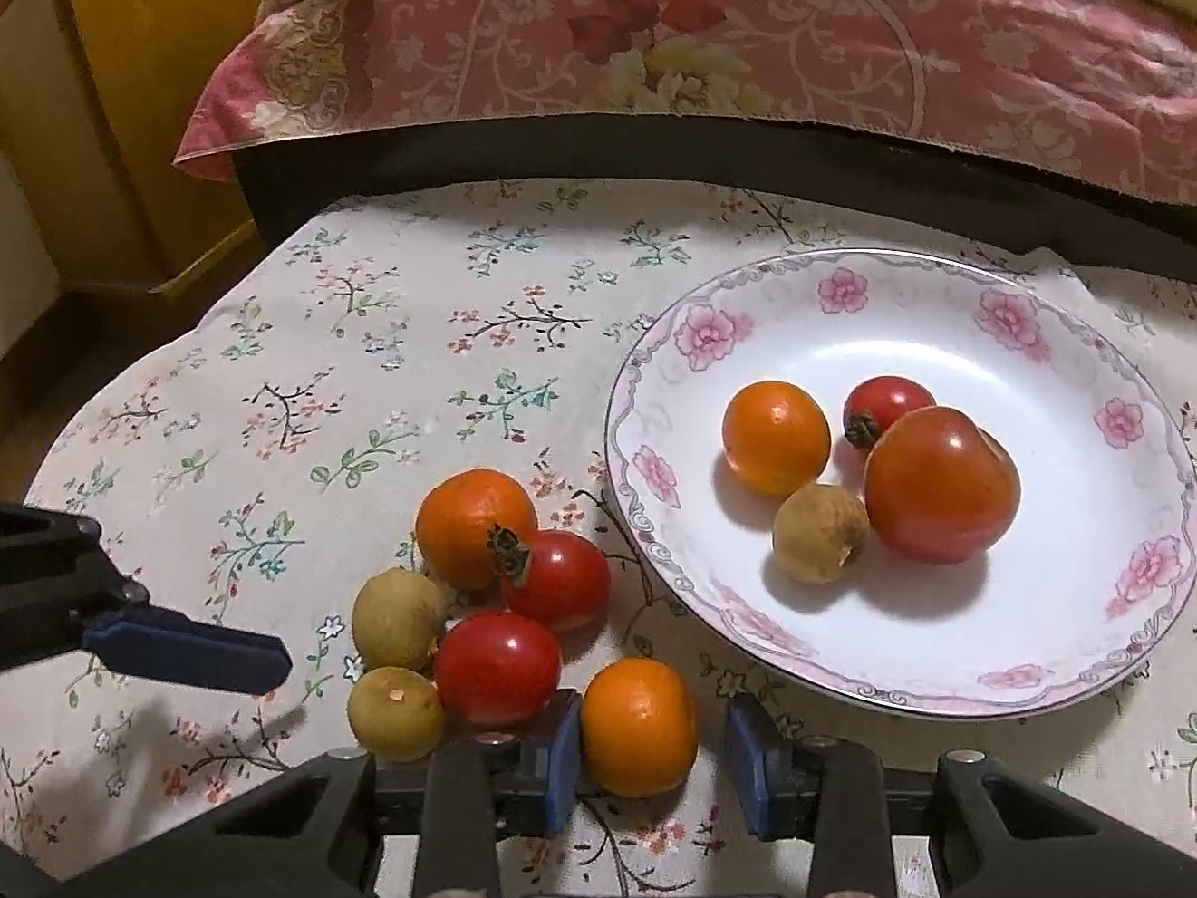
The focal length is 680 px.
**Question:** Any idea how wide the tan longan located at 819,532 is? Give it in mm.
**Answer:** Around 23 mm.

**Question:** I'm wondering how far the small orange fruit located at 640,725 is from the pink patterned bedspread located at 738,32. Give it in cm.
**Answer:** Around 30.2 cm.

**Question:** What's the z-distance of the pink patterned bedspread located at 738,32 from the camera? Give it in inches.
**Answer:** Around 9.7 in.

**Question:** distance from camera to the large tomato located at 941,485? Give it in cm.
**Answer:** Around 15.6 cm.

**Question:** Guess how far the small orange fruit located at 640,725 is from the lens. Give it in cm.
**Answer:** Around 14.3 cm.

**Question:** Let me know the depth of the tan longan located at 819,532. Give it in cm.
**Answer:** Around 16.4 cm.

